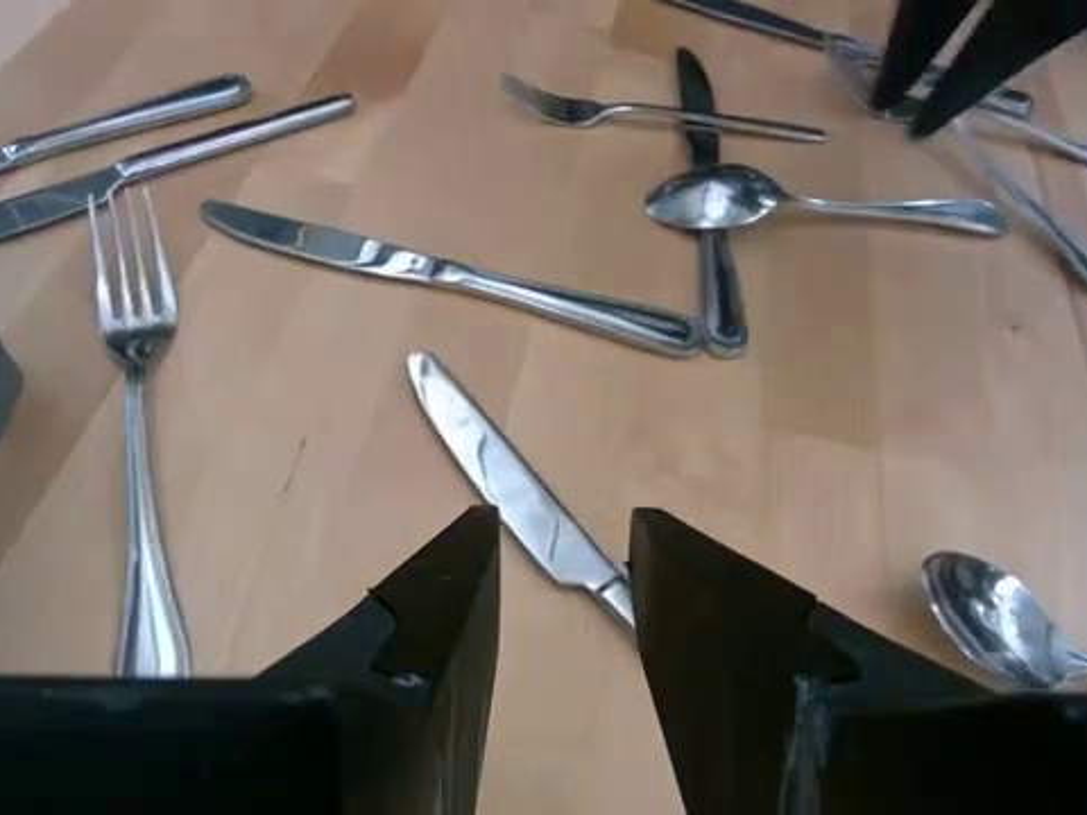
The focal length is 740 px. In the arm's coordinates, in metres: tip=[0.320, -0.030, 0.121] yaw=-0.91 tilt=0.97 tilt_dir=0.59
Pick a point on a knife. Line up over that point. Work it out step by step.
Knife: at (512, 485)
Spot straight below the gripper: (470, 731)
Offset right in the picture ≈ 0.014 m
Offset up in the picture ≈ 0.080 m
Picture right, in the arm's axes = (cos(yaw), sin(yaw)) = (cos(-0.91), sin(-0.91)) = (0.614, -0.790)
Picture up, in the arm's axes = (-sin(yaw), cos(yaw)) = (0.790, 0.614)
Move = offset right · picture right + offset up · picture up = 0.014 · (0.614, -0.790) + 0.080 · (0.790, 0.614) = (0.072, 0.038) m
Target = tip + move = (0.320, -0.030) + (0.072, 0.038) = (0.392, 0.008) m
Length of the move = √(0.072² + 0.038²) = 0.081 m
Lined up to begin with (within 0.02 m)? 0.081 ≥ 0.02, so no
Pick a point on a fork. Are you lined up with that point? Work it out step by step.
Fork: at (141, 431)
Spot straight below the gripper: (470, 731)
Offset right in the picture ≈ -0.115 m
Offset up in the picture ≈ 0.096 m
Picture right, in the arm's axes = (cos(yaw), sin(yaw)) = (cos(-0.91), sin(-0.91)) = (0.614, -0.790)
Picture up, in the arm's axes = (-sin(yaw), cos(yaw)) = (0.790, 0.614)
Move = offset right · picture right + offset up · picture up = -0.115 · (0.614, -0.790) + 0.096 · (0.790, 0.614) = (0.005, 0.150) m
Target = tip + move = (0.320, -0.030) + (0.005, 0.150) = (0.325, 0.120) m
Length of the move = √(0.005² + 0.150²) = 0.150 m
Lined up (within 0.02 m)? 0.150 ≥ 0.02, so no
